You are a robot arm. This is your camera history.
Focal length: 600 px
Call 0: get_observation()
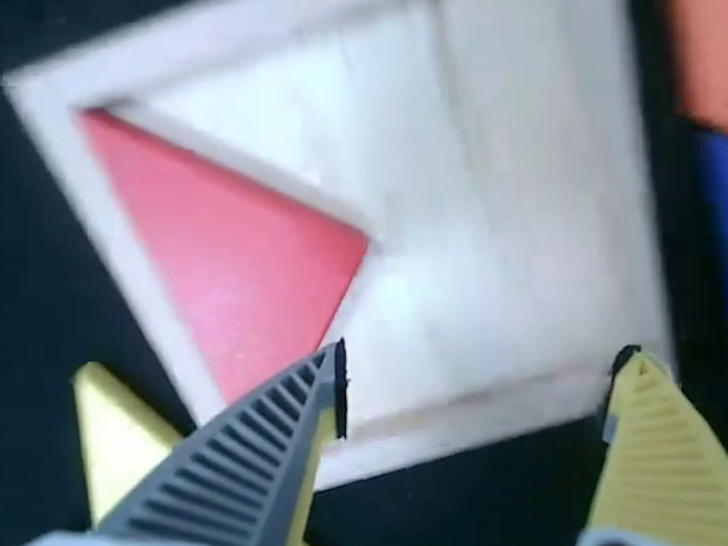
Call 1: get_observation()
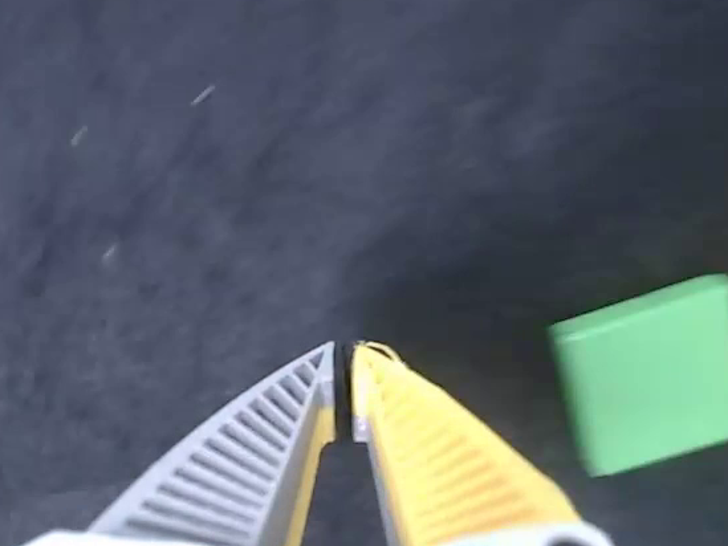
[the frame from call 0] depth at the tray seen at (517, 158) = 136 mm
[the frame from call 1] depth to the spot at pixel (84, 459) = 149 mm
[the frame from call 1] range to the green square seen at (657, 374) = 126 mm
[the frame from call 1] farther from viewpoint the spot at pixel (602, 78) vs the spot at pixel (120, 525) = the spot at pixel (602, 78)
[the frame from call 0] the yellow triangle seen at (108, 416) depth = 159 mm
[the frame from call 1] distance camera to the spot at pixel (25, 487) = 153 mm
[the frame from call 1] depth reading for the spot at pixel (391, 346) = 136 mm
